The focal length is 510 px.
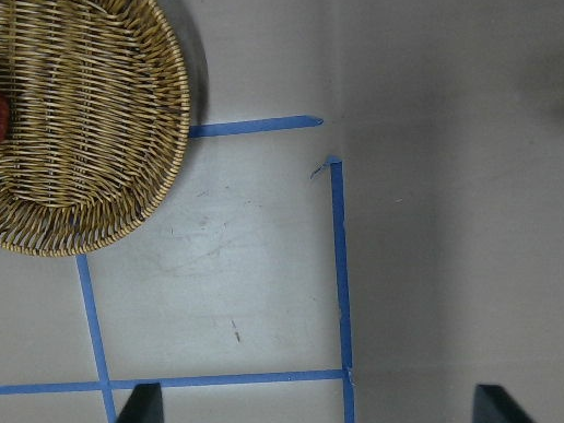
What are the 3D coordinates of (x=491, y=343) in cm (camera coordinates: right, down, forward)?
(19.2, 12.2, 46.8)

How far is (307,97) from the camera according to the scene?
42.3cm

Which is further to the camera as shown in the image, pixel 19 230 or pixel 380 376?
pixel 380 376

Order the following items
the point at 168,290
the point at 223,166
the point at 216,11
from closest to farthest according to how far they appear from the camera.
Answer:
the point at 216,11 < the point at 223,166 < the point at 168,290

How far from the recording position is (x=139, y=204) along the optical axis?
0.42 meters

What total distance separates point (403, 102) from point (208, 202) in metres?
0.18

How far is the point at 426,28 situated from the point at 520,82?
8.7 cm

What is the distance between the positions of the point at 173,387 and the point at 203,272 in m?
0.13

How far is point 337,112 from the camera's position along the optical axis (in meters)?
0.42

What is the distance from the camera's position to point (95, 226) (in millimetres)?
430

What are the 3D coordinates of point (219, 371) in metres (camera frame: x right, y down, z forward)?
(-0.061, 0.154, 0.486)

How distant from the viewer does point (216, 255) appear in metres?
0.46

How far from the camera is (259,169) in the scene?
439 millimetres

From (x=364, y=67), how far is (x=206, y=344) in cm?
28.7

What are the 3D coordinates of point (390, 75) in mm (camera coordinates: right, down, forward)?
(87, -109, 416)

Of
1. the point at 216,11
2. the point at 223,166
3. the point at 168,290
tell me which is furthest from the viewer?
the point at 168,290

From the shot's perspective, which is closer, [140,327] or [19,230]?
[19,230]

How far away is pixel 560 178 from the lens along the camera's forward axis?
0.43 meters

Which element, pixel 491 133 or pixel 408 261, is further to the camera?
pixel 408 261

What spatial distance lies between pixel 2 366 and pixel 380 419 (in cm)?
37.7

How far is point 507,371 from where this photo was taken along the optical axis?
18.67 inches

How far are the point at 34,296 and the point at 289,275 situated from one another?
243 millimetres

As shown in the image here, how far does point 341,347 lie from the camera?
1.559 ft
